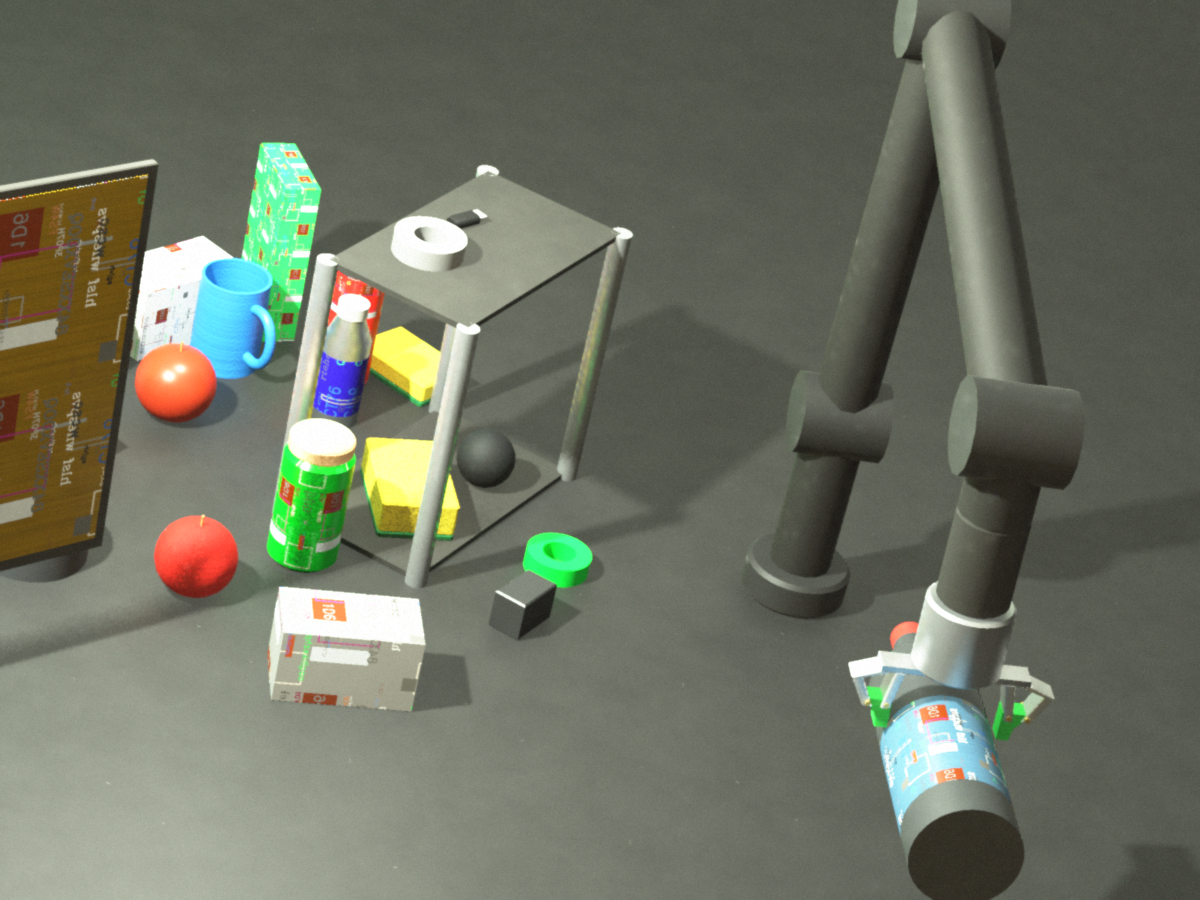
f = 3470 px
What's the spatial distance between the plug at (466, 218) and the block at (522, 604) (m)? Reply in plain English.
It comes to 0.37 meters.
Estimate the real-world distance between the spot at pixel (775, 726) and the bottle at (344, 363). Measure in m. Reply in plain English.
approx 0.57 meters
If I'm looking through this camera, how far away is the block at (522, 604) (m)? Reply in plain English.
Maybe 3.13 meters.
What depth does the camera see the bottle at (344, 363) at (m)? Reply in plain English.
About 3.35 meters from the camera.
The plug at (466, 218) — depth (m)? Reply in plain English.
That's 3.20 meters.
